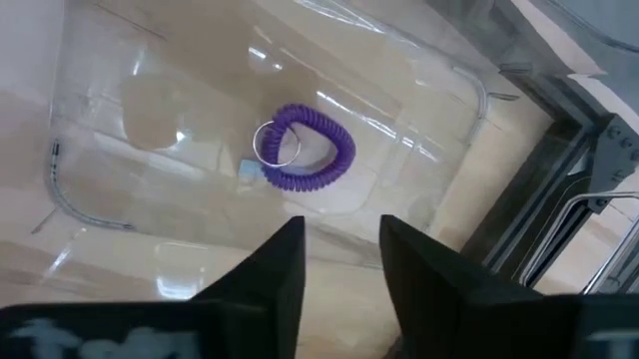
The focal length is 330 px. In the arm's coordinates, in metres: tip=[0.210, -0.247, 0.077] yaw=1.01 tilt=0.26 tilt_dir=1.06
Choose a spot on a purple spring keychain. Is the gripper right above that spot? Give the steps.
Purple spring keychain: pixel (307, 150)
Spot straight below the gripper: (297, 160)
Offset right in the image ≈ 0.006 m
Offset up in the image ≈ 0.005 m
Image right, in the arm's axes = (cos(yaw), sin(yaw)) = (cos(1.01), sin(1.01)) = (0.532, 0.847)
Image up, in the arm's axes = (-sin(yaw), cos(yaw)) = (-0.847, 0.532)
Move = offset right · image right + offset up · image up = 0.006 · (0.532, 0.847) + 0.005 · (-0.847, 0.532) = (-0.001, 0.008) m
New position = tip + move = (0.210, -0.247) + (-0.001, 0.008) = (0.209, -0.239) m
Distance to move = √((-0.001)² + 0.008²) = 0.008 m
Lined up (within 0.02 m)? 0.008 < 0.02, so yes
